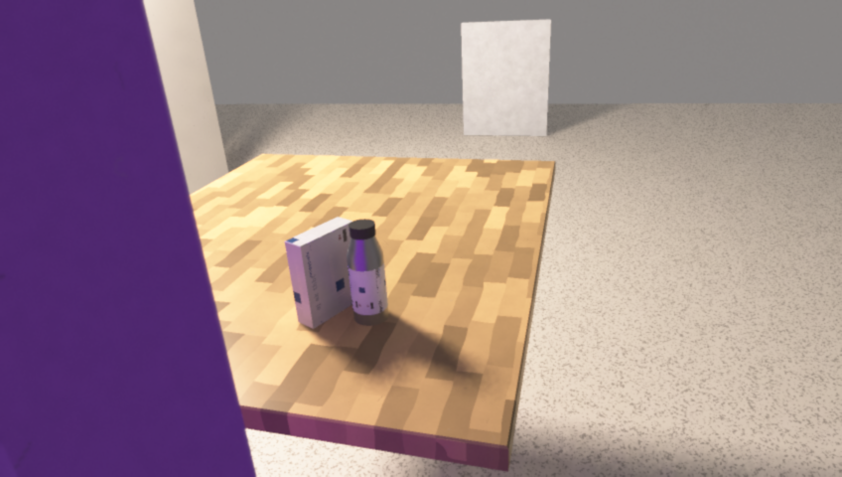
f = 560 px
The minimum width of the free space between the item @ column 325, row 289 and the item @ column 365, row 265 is 1.7 cm.
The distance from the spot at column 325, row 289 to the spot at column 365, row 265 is 6.8 cm.
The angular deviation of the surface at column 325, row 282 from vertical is 0°.
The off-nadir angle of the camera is 65°.
